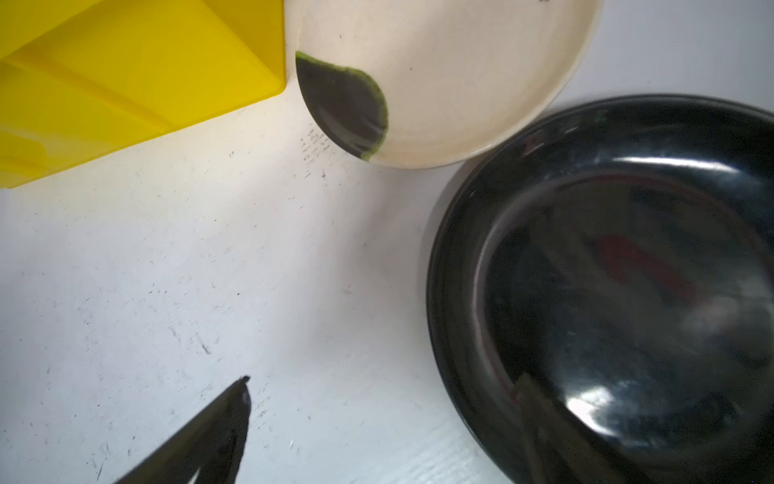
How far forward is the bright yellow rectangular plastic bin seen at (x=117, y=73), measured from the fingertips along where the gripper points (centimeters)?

The bright yellow rectangular plastic bin seen at (x=117, y=73) is 10.5cm ahead.

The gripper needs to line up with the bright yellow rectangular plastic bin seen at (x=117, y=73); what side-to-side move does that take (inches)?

5.5in left.

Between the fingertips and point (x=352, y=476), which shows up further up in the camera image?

In the camera image, the fingertips appear further up.

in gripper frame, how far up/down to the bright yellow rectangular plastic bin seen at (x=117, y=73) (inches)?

The up/down offset of the bright yellow rectangular plastic bin seen at (x=117, y=73) from the tool axis, in the gripper frame, is 3.8in up.

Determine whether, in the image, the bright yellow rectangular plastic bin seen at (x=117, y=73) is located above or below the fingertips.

In the image, the bright yellow rectangular plastic bin seen at (x=117, y=73) is above the fingertips.

